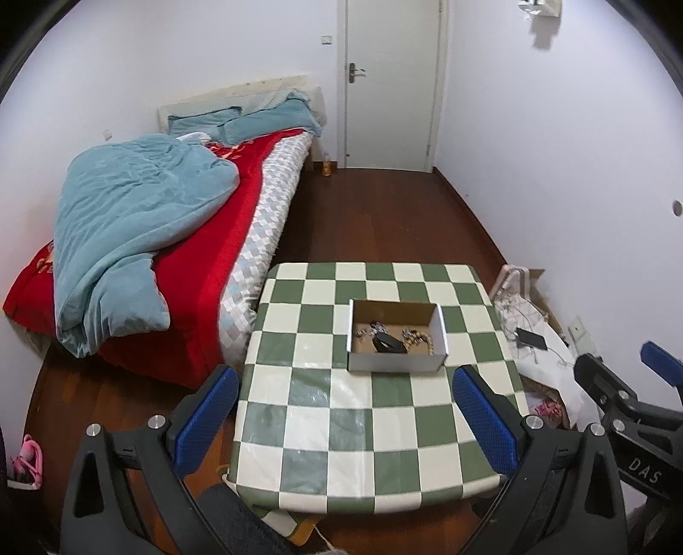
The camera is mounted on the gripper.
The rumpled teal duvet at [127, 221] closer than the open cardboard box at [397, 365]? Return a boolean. False
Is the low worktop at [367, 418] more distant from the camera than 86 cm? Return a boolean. False
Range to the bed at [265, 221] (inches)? Around 32.9 in.
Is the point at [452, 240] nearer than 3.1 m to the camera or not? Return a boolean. True
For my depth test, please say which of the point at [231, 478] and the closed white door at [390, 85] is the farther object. The closed white door at [390, 85] is the more distant one.
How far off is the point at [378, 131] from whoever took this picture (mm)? Looks like 2062 mm.
